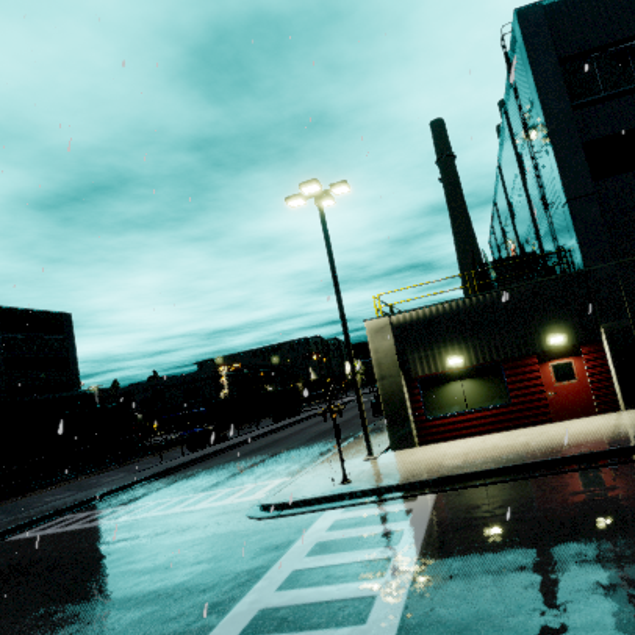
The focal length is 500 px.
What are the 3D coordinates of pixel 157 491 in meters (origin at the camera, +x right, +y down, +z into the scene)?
(-7.02, 7.84, 23.29)

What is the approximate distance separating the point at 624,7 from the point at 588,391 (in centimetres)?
1377

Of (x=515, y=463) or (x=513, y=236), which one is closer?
(x=515, y=463)

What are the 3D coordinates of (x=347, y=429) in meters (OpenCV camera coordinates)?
(2.15, 7.35, 32.67)

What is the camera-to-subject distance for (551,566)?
6.83 m

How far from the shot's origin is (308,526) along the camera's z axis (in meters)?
11.8

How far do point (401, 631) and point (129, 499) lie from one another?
19.4m

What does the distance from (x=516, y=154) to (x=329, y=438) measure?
62.0ft

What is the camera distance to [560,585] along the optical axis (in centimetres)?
625

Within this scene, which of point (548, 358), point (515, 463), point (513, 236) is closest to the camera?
point (515, 463)

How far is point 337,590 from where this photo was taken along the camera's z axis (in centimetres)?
784

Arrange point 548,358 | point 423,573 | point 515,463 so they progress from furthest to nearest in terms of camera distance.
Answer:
point 548,358 → point 515,463 → point 423,573

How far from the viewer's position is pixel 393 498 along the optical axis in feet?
40.7

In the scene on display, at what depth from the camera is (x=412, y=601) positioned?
6.86 meters

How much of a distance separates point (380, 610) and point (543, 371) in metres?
12.6

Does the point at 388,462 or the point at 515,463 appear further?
the point at 388,462

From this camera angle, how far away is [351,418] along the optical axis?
1621 inches

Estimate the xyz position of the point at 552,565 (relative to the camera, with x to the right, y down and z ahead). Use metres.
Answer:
(3.36, 3.53, 6.86)

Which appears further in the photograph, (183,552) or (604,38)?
(604,38)

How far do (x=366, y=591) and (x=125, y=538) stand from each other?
10.0m

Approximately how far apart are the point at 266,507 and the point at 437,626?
336 inches

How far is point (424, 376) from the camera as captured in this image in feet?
59.5

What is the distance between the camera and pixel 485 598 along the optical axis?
6.43 metres
